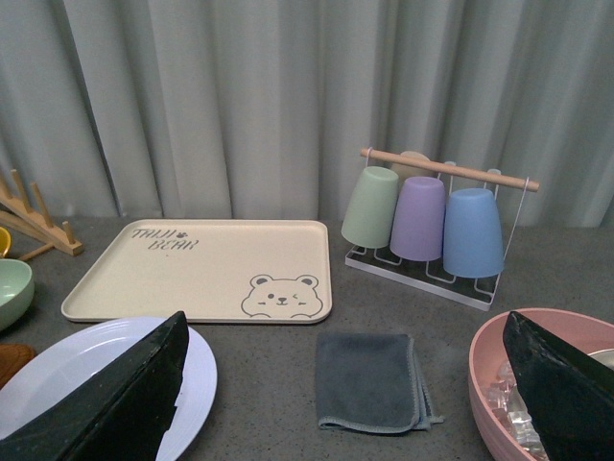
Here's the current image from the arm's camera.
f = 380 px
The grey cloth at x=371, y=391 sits 0.359 meters from the gripper's fingertips.
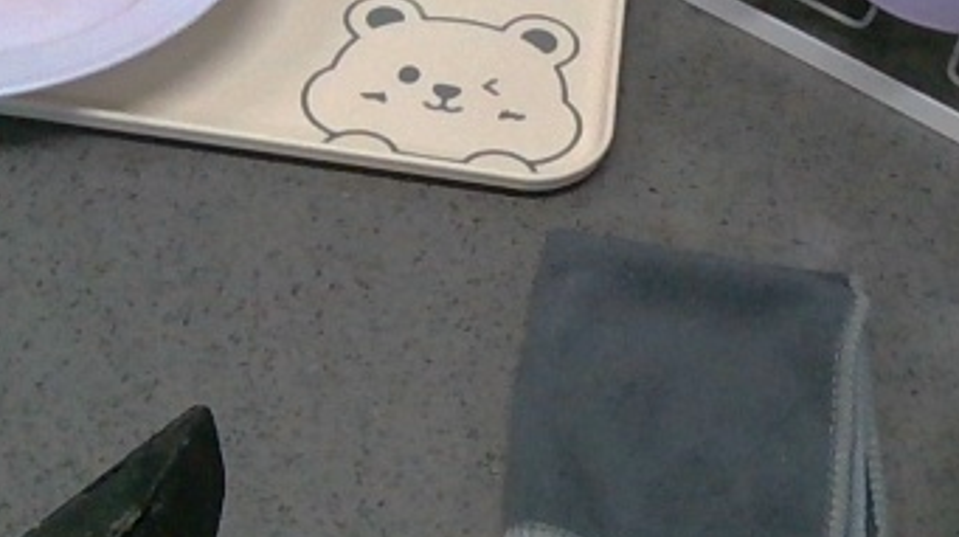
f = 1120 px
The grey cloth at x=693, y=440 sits 0.280 meters from the gripper's fingertips.
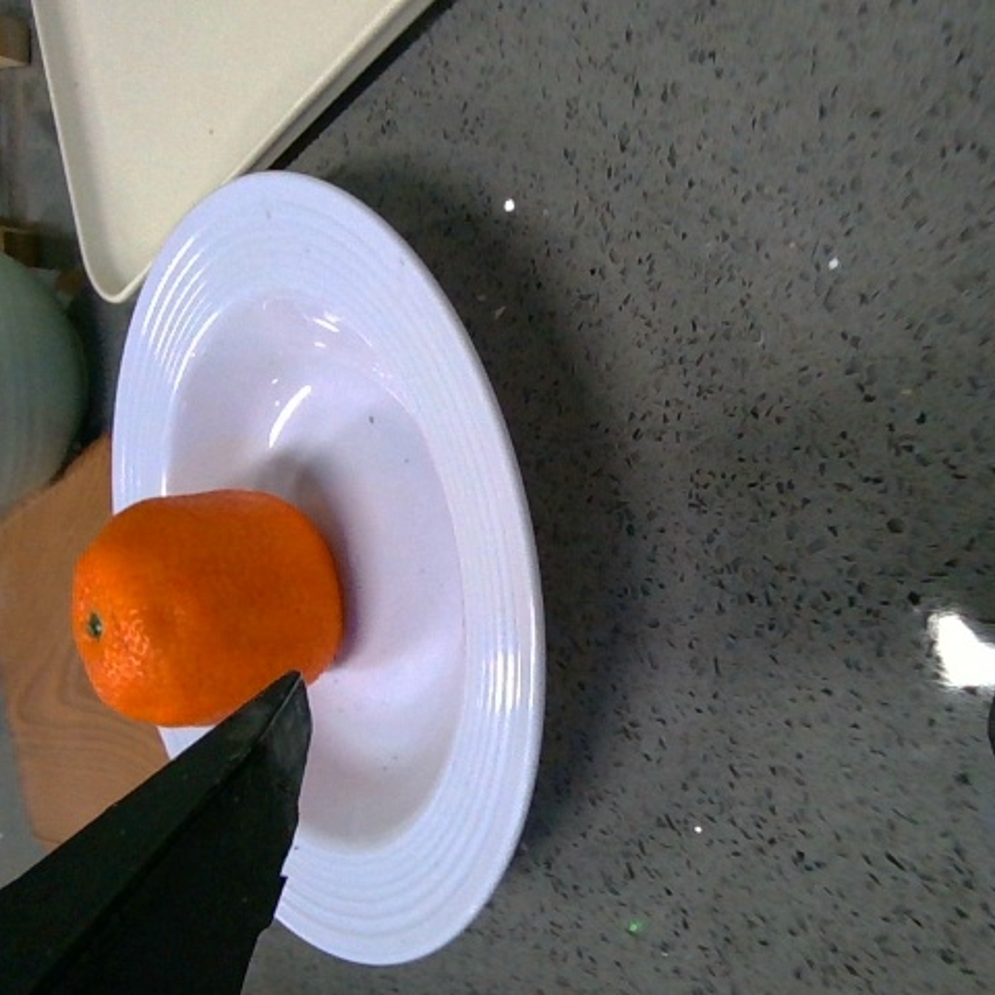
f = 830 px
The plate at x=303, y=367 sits 0.187 meters from the gripper's fingertips.
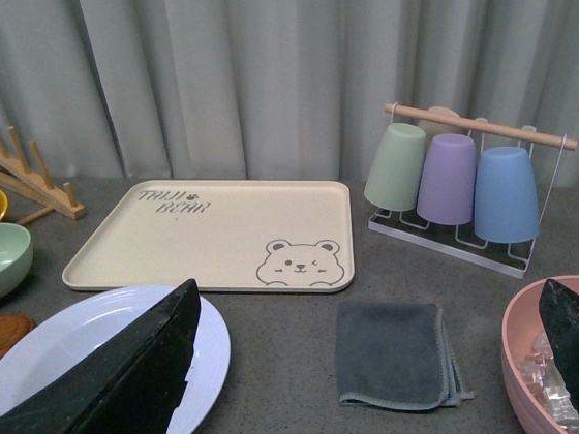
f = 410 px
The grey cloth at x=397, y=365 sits 0.359 meters from the gripper's fingertips.
